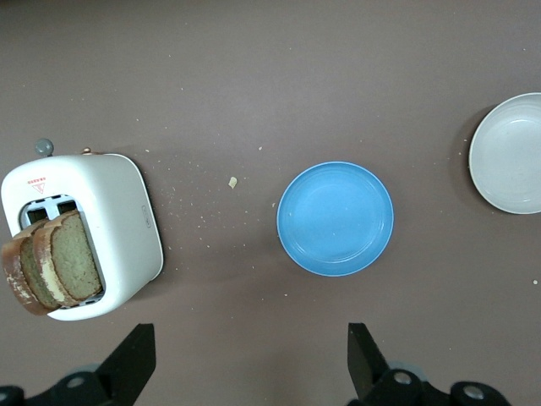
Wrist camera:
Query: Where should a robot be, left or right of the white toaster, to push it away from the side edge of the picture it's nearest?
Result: left
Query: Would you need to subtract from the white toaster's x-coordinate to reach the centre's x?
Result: no
